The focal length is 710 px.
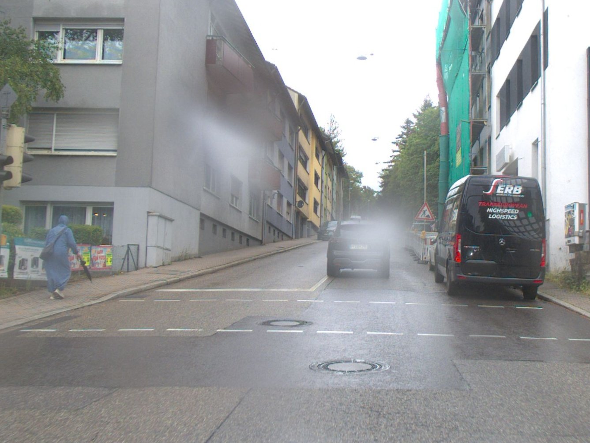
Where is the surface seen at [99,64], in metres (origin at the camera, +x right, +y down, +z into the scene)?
(-6.22, -4.77, 23.19)

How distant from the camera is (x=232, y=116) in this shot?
29.0 metres

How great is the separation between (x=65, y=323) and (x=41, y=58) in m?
11.9

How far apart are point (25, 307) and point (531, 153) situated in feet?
51.5

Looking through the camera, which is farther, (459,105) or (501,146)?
(459,105)

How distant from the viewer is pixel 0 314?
1235 centimetres

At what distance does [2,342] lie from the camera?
9.60 m

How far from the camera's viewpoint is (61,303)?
1400cm

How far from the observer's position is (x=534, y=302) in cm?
1447

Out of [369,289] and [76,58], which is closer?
[369,289]

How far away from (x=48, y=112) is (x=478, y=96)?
22.0m

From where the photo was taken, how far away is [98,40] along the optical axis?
2318 cm

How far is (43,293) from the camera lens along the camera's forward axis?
15.2 m

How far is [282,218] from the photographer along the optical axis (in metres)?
51.4

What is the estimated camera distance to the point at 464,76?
33.5 metres

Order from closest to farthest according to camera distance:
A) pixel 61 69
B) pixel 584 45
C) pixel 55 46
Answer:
1. pixel 584 45
2. pixel 55 46
3. pixel 61 69

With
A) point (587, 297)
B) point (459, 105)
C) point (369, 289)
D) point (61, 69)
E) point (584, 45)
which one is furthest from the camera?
point (459, 105)

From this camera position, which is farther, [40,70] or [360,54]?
[360,54]

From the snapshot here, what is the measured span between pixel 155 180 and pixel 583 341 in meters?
15.9

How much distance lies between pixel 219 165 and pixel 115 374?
24767 mm

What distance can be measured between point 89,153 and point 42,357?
610 inches

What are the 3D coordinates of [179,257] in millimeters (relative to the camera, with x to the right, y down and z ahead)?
(-4003, 1200, 25252)

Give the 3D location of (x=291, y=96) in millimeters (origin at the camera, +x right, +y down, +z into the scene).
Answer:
(-314, -9830, 58973)
